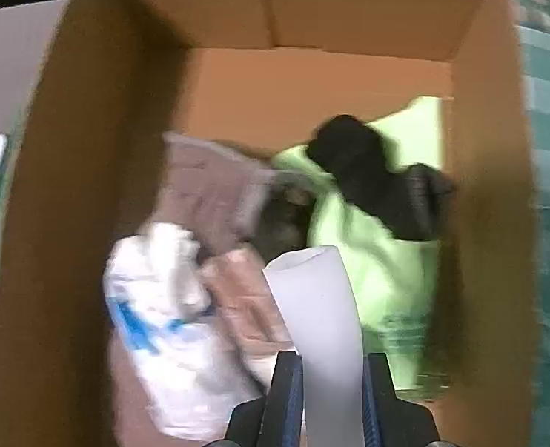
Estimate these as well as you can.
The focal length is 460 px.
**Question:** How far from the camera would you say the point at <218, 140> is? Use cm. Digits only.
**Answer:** 29.3

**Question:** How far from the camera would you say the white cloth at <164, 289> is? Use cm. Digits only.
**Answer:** 18.1

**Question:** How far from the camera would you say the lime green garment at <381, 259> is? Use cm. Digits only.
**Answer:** 24.4

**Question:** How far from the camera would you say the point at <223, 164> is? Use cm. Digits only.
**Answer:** 21.7

